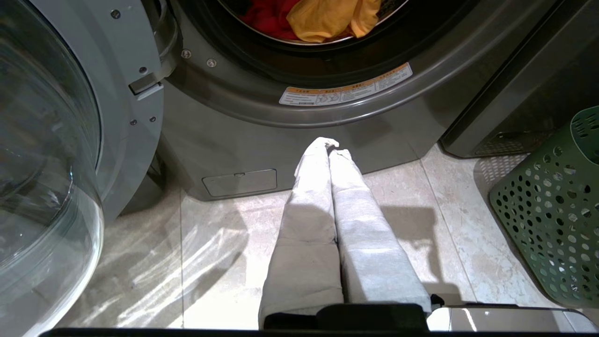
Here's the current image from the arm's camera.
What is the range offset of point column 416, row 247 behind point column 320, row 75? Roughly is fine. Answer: by 235 millimetres
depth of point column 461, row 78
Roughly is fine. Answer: It's 523 millimetres away.
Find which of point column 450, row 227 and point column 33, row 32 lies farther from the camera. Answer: point column 450, row 227
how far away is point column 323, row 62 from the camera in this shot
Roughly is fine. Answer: It's 493 millimetres away.
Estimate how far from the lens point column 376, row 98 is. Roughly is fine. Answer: It's 516 millimetres away.
